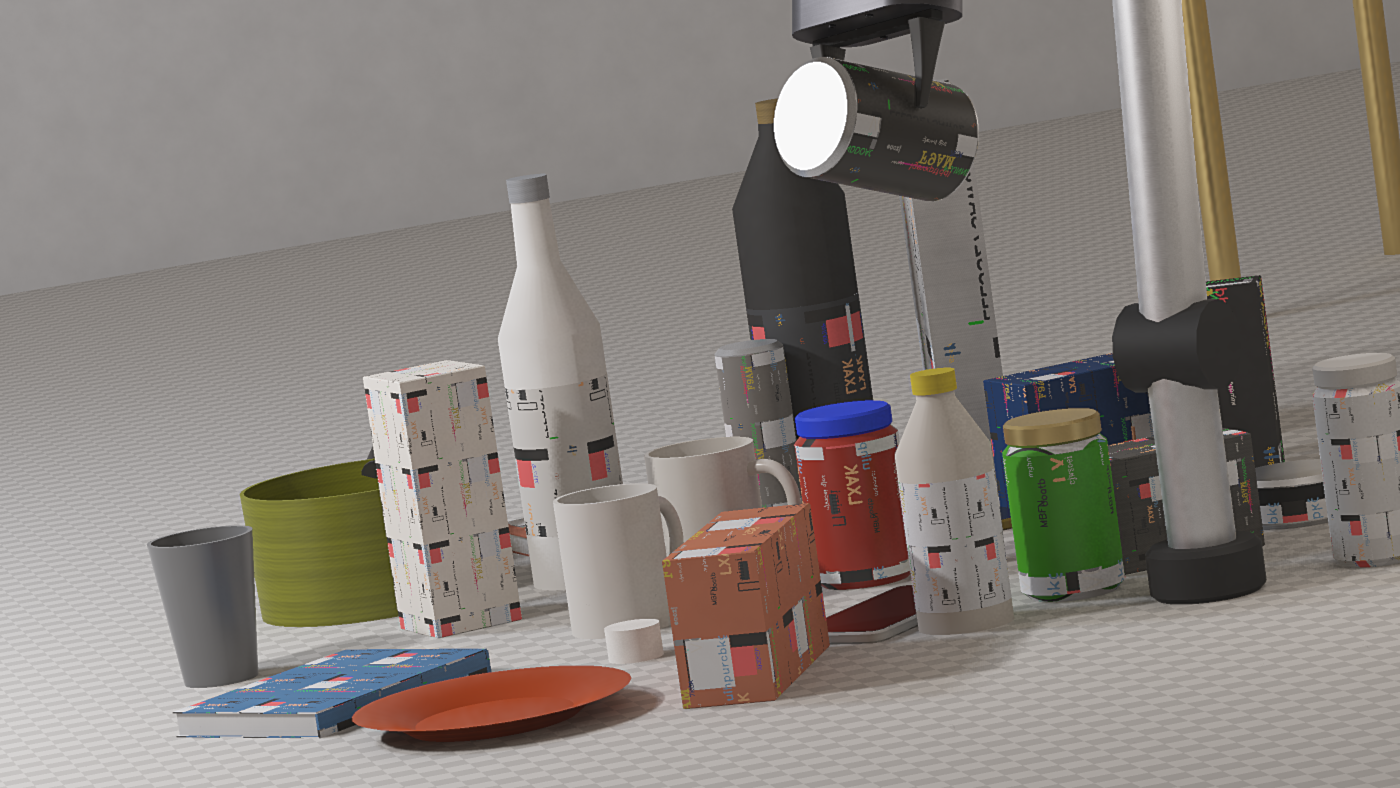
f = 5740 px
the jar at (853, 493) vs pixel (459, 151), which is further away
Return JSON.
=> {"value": "pixel (459, 151)"}
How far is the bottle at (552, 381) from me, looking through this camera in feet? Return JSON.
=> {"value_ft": 13.7}
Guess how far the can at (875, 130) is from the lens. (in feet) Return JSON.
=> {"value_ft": 11.4}
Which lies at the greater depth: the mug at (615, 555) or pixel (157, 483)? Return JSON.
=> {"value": "pixel (157, 483)"}
